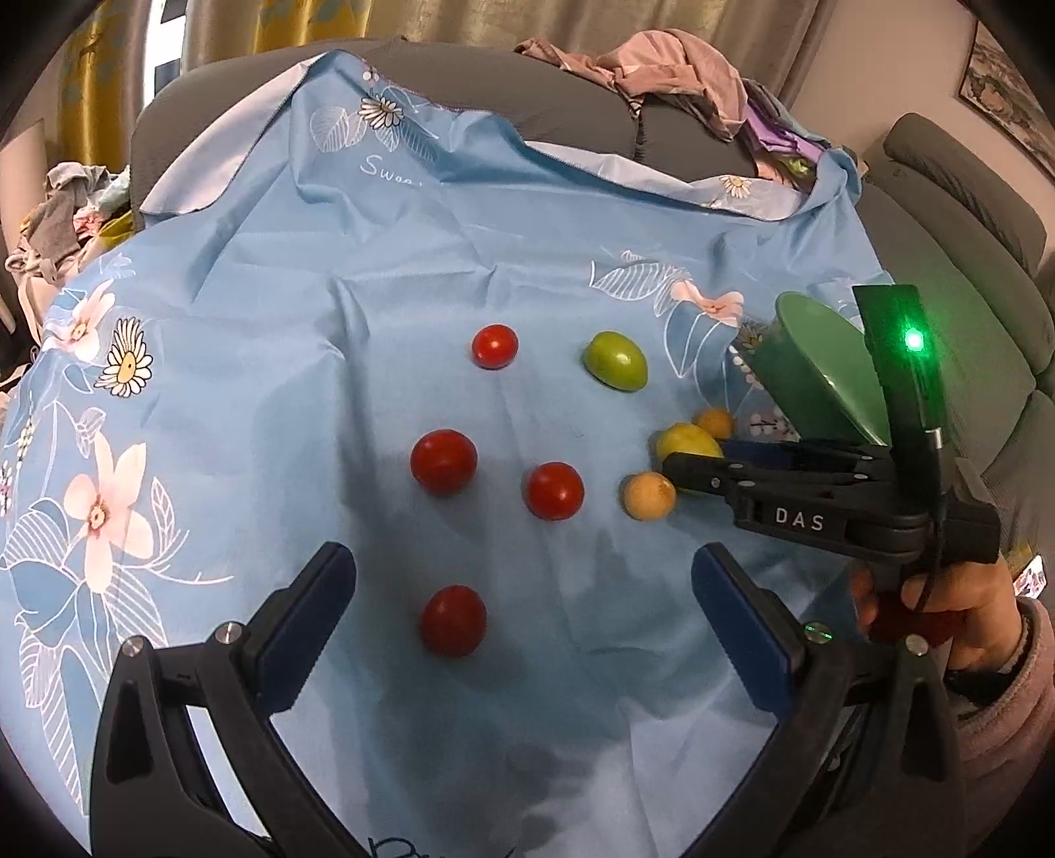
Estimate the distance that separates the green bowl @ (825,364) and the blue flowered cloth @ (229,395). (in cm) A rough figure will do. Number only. 51
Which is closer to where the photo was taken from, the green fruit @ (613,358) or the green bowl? green fruit
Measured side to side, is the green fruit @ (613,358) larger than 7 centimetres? no
